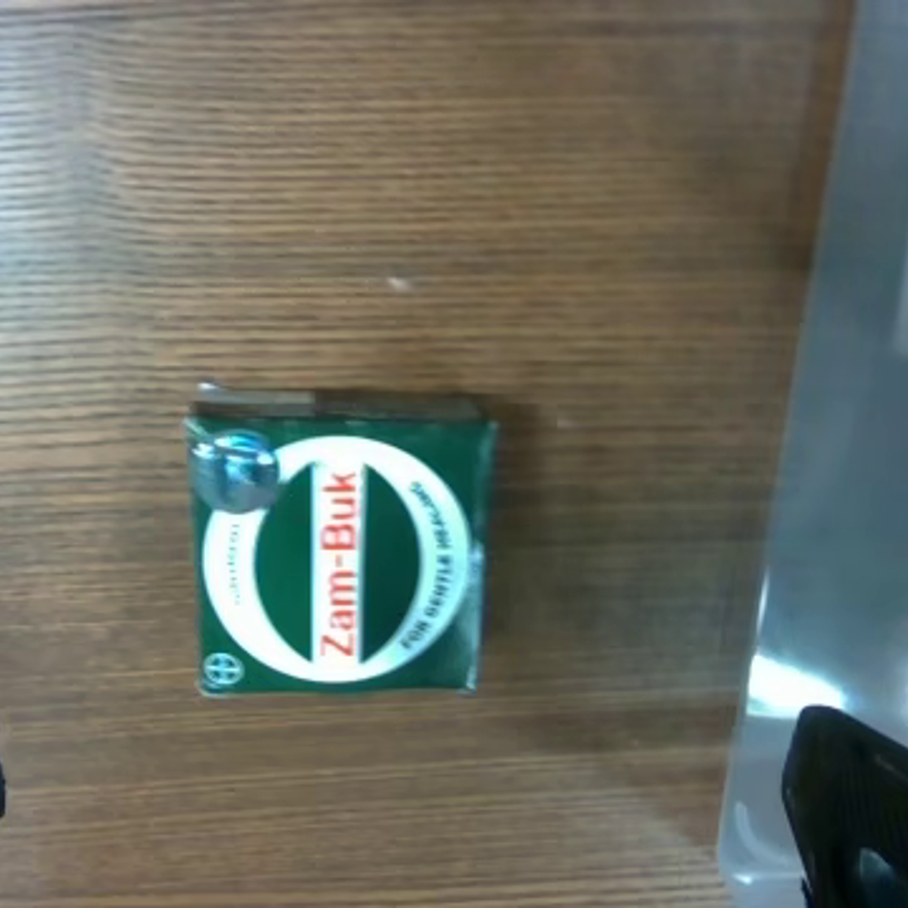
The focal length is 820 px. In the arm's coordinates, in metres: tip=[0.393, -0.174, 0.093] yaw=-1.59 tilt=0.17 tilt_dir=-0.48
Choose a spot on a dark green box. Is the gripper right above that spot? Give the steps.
Dark green box: at (336, 553)
Spot straight below the gripper: (367, 505)
Error right in the image ≈ -0.006 m
Error up in the image ≈ -0.010 m
Image right, in the arm's axes = (cos(yaw), sin(yaw)) = (cos(-1.59), sin(-1.59)) = (-0.019, -1.000)
Image up, in the arm's axes = (-sin(yaw), cos(yaw)) = (1.000, -0.019)
Move = error right * image right + error up * image up = -0.006 * (-0.019, -1.000) + (-0.010) * (1.000, -0.019) = (-0.010, 0.006) m
Goal = tip + move = (0.393, -0.174) + (-0.010, 0.006) = (0.383, -0.168) m
Distance to move = sqrt((-0.010)^2 + 0.006^2) = 0.012 m
Lined up (within 0.02 m)? 0.012 < 0.02, so yes
